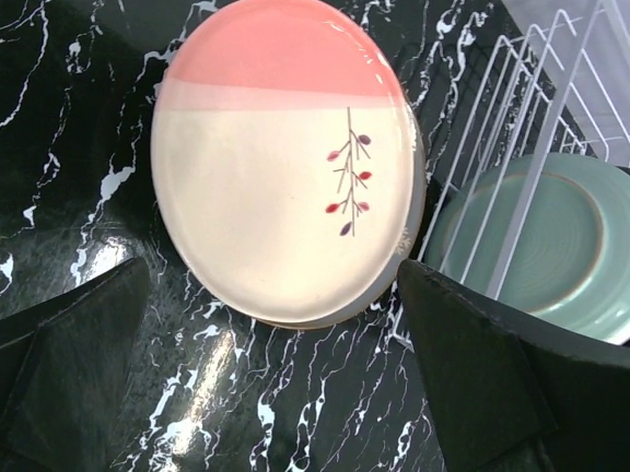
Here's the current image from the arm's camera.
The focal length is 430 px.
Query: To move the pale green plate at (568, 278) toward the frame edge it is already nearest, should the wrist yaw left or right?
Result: Left.
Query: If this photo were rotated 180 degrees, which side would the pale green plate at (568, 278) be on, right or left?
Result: Left.
